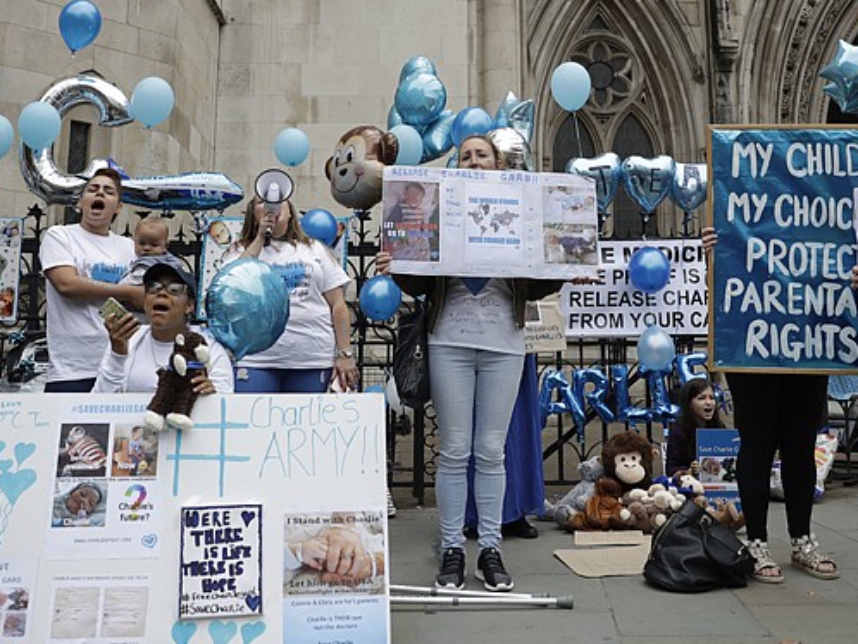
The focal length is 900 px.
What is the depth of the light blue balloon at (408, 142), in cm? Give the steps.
Endpoints: (406, 124), (406, 165)
Actual span ≈ 29.1 cm
Apparent span = 165 - 124 = 41 px
Distance = focal length × actual span / apparent span = 900 × 29.1 / 41 = 638.8 cm
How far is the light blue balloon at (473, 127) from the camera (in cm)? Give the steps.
Endpoints: (451, 136), (493, 120)
Actual span ≈ 30.5 cm
Apparent span = √((493 - 451)² + (136 - 120)²) = 45 px
Distance = focal length × actual span / apparent span = 900 × 30.5 / 45 = 610.0 cm
